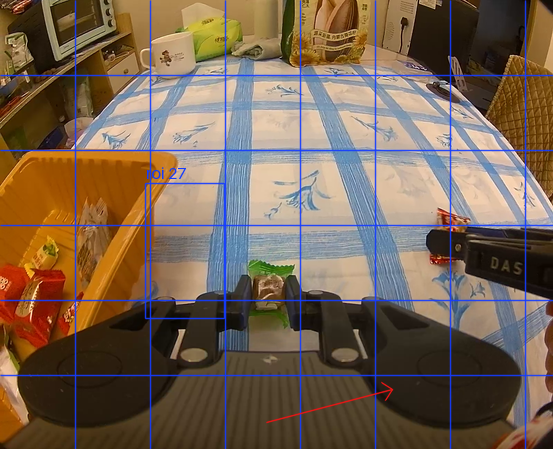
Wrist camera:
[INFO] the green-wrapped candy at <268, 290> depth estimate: 5.6in.
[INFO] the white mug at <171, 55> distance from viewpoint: 15.0in.
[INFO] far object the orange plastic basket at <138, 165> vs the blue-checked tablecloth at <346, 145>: The blue-checked tablecloth.
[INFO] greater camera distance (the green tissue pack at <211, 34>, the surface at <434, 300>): The green tissue pack at <211, 34>.
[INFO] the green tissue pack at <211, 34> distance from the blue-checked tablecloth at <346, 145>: 16.9in.
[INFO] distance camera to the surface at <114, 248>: 4.5in.
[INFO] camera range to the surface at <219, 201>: 8.8in.
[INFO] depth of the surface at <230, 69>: 17.2in.
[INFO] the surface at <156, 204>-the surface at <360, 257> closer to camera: The surface at <360, 257>.
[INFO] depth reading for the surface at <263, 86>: 14.9in.
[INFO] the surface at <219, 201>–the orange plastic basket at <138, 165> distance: 3.2in.
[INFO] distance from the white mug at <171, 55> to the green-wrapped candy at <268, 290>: 17.8in.
